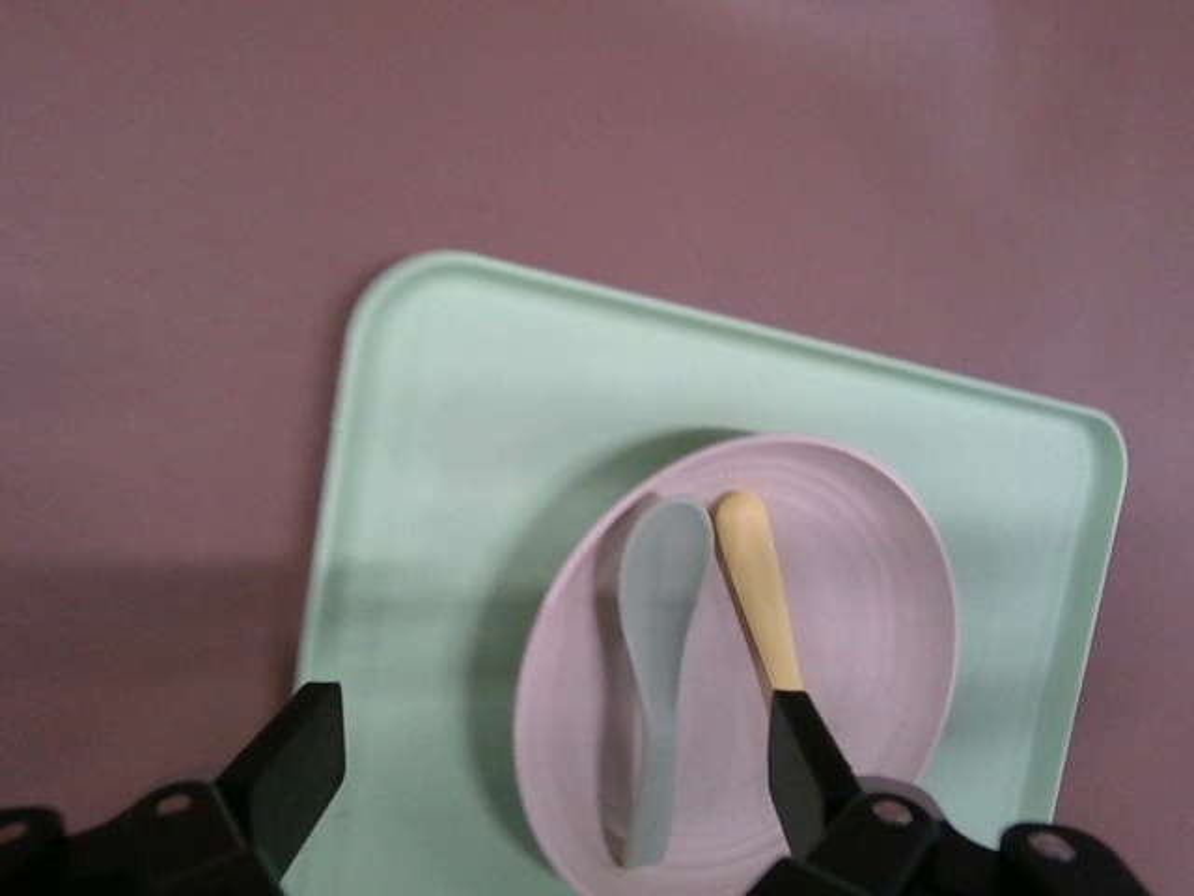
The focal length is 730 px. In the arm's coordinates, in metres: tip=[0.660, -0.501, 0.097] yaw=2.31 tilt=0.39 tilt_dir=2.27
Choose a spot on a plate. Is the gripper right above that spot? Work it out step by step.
Plate: at (868, 579)
Where the gripper would land: (470, 611)
Error right in the image ≈ 0.164 m
Error up in the image ≈ -0.005 m (measured parallel to the ground, though from here the point appears above the landing spot)
Image right, in the arm's axes = (cos(yaw), sin(yaw)) = (cos(2.31), sin(2.31)) = (-0.674, 0.739)
Image up, in the arm's axes = (-sin(yaw), cos(yaw)) = (-0.739, -0.674)
Move = error right × image right + error up × image up = 0.164 × (-0.674, 0.739) + (-0.005) × (-0.739, -0.674) = (-0.107, 0.125) m
New position = tip + move = (0.660, -0.501) + (-0.107, 0.125) = (0.553, -0.376) m
Distance to move = √((-0.107)² + 0.125²) = 0.165 m
Lined up (within 0.02 m)? 0.165 ≥ 0.02, so no
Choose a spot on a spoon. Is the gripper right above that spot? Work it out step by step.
Spoon: at (668, 546)
Where the gripper would land: (470, 611)
Error right in the image ≈ 0.067 m
Error up in the image ≈ 0.020 m
Image right, in the arm's axes = (cos(yaw), sin(yaw)) = (cos(2.31), sin(2.31)) = (-0.674, 0.739)
Image up, in the arm's axes = (-sin(yaw), cos(yaw)) = (-0.739, -0.674)
Move = error right × image right + error up × image up = 0.067 × (-0.674, 0.739) + 0.020 × (-0.739, -0.674) = (-0.060, 0.036) m
New position = tip + move = (0.660, -0.501) + (-0.060, 0.036) = (0.600, -0.465) m
Distance to move = √((-0.060)² + 0.036²) = 0.070 m
Lined up (within 0.02 m)? 0.070 ≥ 0.02, so no
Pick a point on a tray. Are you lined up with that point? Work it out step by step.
Tray: at (512, 396)
Where the gripper would land: (470, 611)
Error right in the image ≈ 0.016 m
Error up in the image ≈ 0.074 m
Image right, in the arm's axes = (cos(yaw), sin(yaw)) = (cos(2.31), sin(2.31)) = (-0.674, 0.739)
Image up, in the arm's axes = (-sin(yaw), cos(yaw)) = (-0.739, -0.674)
Move = error right × image right + error up × image up = 0.016 × (-0.674, 0.739) + 0.074 × (-0.739, -0.674) = (-0.065, -0.038) m
New position = tip + move = (0.660, -0.501) + (-0.065, -0.038) = (0.595, -0.539) m
Distance to move = √((-0.065)² + (-0.038)²) = 0.075 m
Lined up (within 0.02 m)? 0.075 ≥ 0.02, so no
